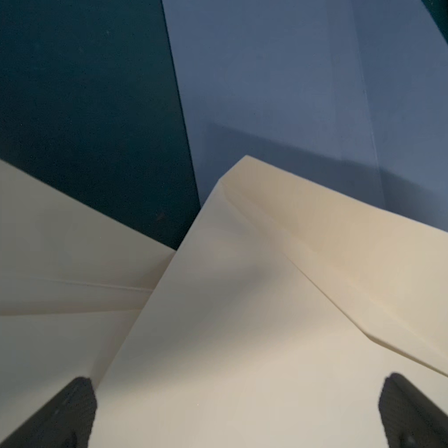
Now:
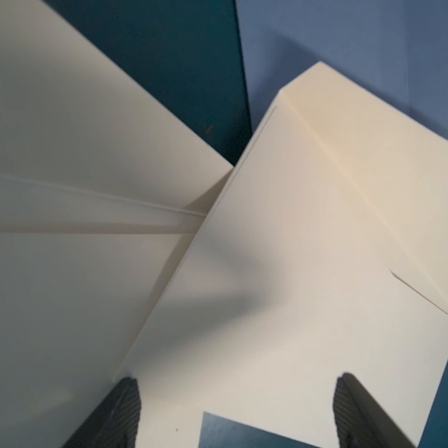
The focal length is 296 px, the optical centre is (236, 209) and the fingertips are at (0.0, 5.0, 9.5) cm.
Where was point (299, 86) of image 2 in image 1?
[234, 175]
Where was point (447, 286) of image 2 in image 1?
out of view
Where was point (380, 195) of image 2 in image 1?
[340, 263]
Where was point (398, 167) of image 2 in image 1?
[351, 236]
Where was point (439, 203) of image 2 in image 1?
[405, 271]
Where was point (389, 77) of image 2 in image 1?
[350, 145]
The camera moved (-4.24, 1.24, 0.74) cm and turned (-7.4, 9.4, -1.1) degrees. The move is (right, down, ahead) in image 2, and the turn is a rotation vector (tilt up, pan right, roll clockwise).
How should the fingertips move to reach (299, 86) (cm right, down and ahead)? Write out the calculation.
In image 1: (234, 175)
Lens distortion: small
Without the rotation = (234, 175) rotated by (7.4, -9.4, 1.1) degrees = (185, 134)
Disparity in x = 185 - 299 = -114 px
Pixels from centre = 185 - 236 = -51 px
Depth = (focal length * move right - pixels from centre * move ahead) / disparity = (296 * (-4.24) - (-51) * 0.74) / (-114) = (-1255.04 - (-37.74)) / (-114) = -1217.3 / (-114) = 10.7 cm
Right of the camera ~ 2.3 cm
Down from the camera ~ -4.2 cm
Offset = (right, down, depth) - fingertips = (2.3, -4.2, 10.7) - (0.0, 5.0, 9.5) = (2.3, -9.2, 1.2) cm
Would the fingertips close on that exact spot? no
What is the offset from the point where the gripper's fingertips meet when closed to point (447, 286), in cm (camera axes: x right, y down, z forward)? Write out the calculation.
In image 1: out of view, so can't triangulate
Depth ~ 17.5 cm
Right of the camera ~ 12.5 cm
Down from the camera ~ 4.2 cm
Offset = (right, down, depth) - fingertips = (12.5, 4.2, 17.5) - (0.0, 5.0, 9.5) = (12.5, -0.8, 8.0) cm
Would the fingertips close on that exact spot? no
